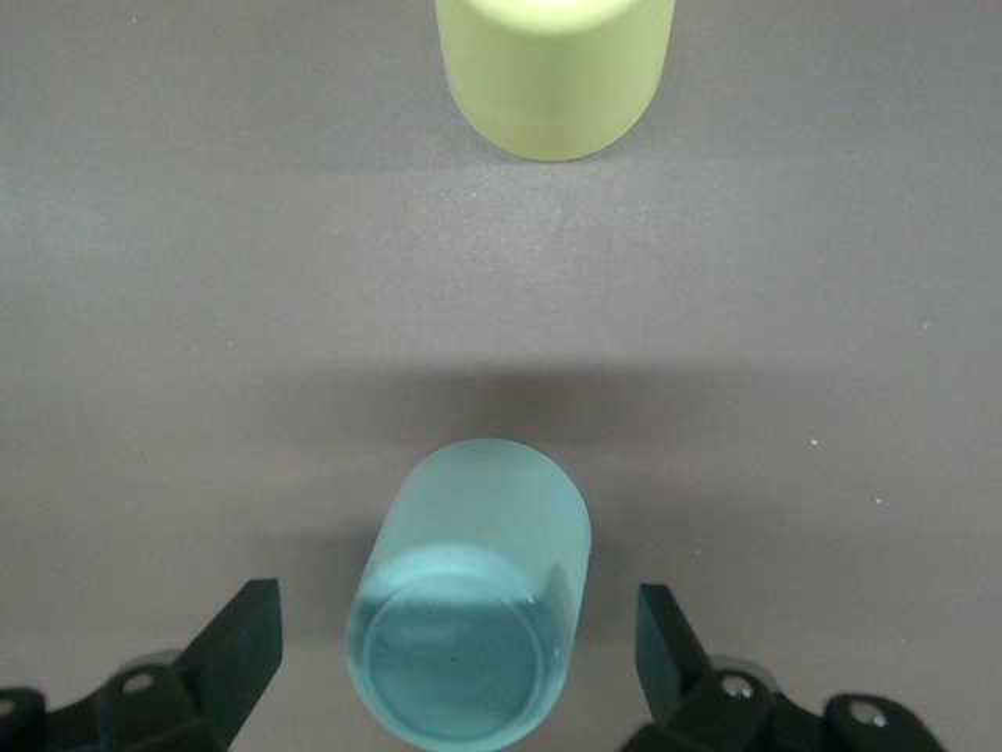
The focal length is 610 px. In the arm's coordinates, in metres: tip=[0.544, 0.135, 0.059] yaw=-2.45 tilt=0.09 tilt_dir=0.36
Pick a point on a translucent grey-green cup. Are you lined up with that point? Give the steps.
Translucent grey-green cup: pixel (470, 607)
Where the gripper would land: (464, 599)
Gap right in the picture ≈ 0.004 m
Gap up in the picture ≈ 0.008 m
Picture right, in the arm's axes = (cos(yaw), sin(yaw)) = (cos(-2.45), sin(-2.45)) = (-0.770, -0.638)
Picture up, in the arm's axes = (-sin(yaw), cos(yaw)) = (0.638, -0.770)
Move = gap right * picture right + gap up * picture up = 0.004 * (-0.770, -0.638) + 0.008 * (0.638, -0.770) = (0.002, -0.009) m
Goal = tip + move = (0.544, 0.135) + (0.002, -0.009) = (0.546, 0.126) m
Distance to move = sqrt(0.002^2 + (-0.009)^2) = 0.009 m
Lined up (within 0.02 m)? 0.009 < 0.02, so yes
